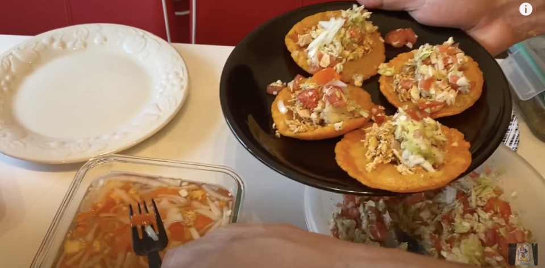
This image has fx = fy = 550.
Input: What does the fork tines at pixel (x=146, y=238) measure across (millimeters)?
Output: About 26 millimeters.
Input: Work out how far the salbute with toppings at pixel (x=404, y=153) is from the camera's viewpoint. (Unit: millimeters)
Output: It's 480 millimeters away.
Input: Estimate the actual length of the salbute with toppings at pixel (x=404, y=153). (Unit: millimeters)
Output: About 116 millimeters.
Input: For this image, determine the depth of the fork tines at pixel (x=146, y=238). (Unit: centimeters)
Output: I'd say 44.4 centimeters.
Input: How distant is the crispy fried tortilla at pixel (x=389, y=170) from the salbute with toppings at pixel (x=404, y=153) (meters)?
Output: Best guess: 0.020 meters.
